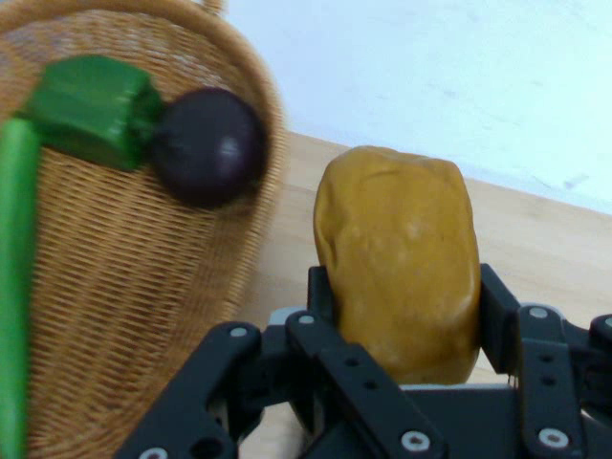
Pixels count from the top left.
> camera to the dark purple ball @ (x=209, y=145) distance pls
Answer in a sentence.
The dark purple ball @ (x=209, y=145) is at a depth of 37 centimeters.
> Does point (x=34, y=370) lie farther from the camera than the yellow-brown potato @ (x=396, y=273)?
Yep
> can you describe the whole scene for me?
a black gripper holds a lumpy yellow-brown object above a light wood surface. to the left is a tan woven basket holding a blocky green item, a round dark purple one and a long green one. there's a pale, whitish area at the top right.
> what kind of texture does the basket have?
it has a woven, wicker-like texture.
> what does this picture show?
a black gripper is holding a yellow-brown, potato-like object next to a woven basket with green and dark purple items in it.
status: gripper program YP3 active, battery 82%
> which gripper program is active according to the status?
the active gripper program is YP3.
